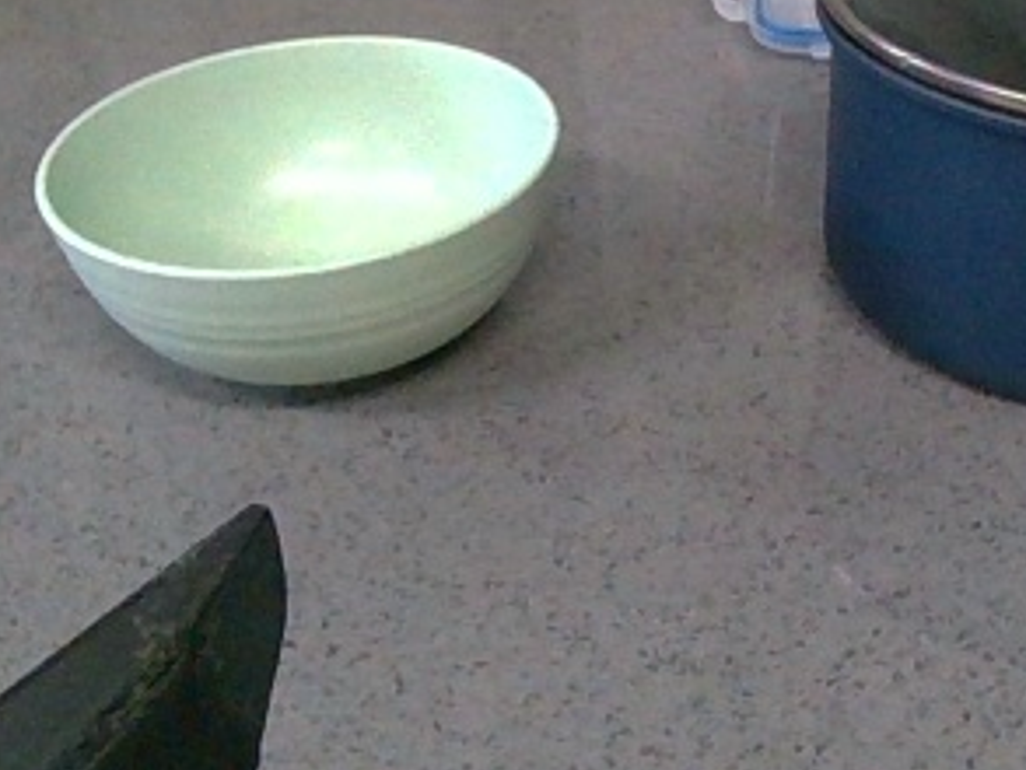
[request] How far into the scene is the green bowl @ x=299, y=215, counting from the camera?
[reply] about 0.42 metres
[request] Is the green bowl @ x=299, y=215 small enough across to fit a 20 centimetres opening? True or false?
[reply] true
